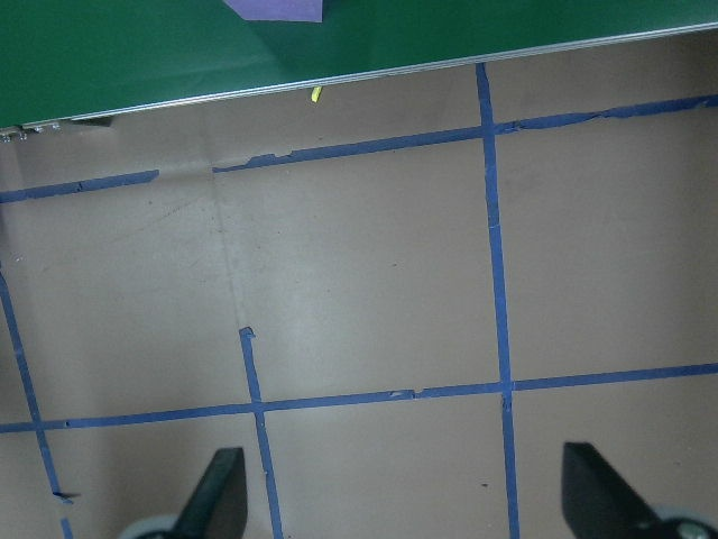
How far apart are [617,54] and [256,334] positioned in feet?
1.344

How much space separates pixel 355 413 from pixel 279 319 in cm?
12.1

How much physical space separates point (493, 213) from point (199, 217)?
0.898 ft

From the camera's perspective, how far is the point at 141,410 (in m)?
0.536

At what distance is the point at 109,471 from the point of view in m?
0.553

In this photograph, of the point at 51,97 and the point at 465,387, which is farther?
the point at 465,387

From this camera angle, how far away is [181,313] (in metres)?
0.512

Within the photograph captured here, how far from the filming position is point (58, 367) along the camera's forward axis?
533mm

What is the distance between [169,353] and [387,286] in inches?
9.03

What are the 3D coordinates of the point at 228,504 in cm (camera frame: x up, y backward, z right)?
(-5.8, -12.7, -3.3)

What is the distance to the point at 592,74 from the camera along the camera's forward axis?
44.1 cm

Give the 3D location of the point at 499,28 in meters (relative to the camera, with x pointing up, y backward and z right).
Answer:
(0.171, -0.369, 0.097)

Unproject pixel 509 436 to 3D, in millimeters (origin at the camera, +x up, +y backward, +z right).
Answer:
(-165, -512, 144)

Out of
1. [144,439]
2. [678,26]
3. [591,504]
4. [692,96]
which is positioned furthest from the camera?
[144,439]

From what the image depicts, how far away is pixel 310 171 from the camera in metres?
0.475

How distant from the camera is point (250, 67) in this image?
38.9 centimetres

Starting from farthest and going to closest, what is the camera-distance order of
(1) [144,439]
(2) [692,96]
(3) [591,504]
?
(1) [144,439], (2) [692,96], (3) [591,504]

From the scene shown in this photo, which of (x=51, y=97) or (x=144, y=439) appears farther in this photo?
(x=144, y=439)

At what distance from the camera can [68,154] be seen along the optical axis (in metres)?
0.488

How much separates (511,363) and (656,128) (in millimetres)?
244

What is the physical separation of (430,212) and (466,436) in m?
0.225

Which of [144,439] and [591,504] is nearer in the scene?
[591,504]

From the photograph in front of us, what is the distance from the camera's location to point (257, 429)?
53.1cm
